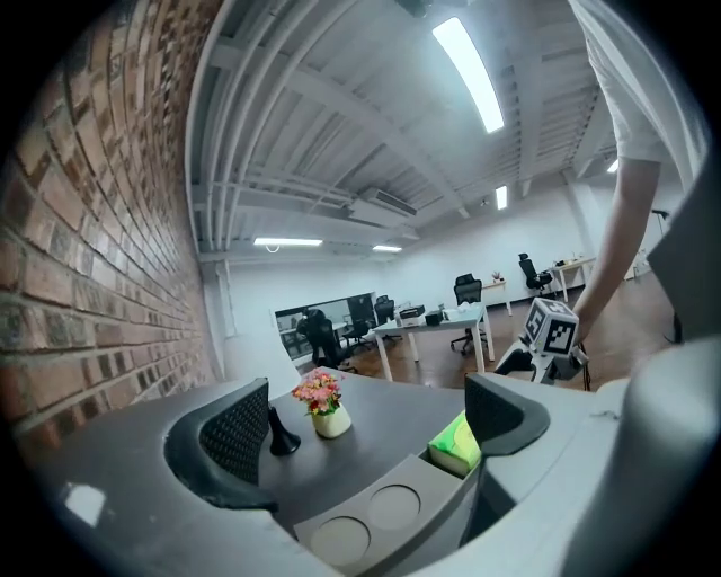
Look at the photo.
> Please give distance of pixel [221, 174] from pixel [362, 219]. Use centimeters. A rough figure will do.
The distance is about 247 cm.
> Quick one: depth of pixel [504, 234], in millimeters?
3428 mm from the camera.
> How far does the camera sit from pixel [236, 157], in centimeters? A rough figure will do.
134 cm or so.
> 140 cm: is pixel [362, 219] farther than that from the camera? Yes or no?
Yes.
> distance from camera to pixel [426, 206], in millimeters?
The depth is 3548 mm.
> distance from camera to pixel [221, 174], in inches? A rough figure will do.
49 in or so.
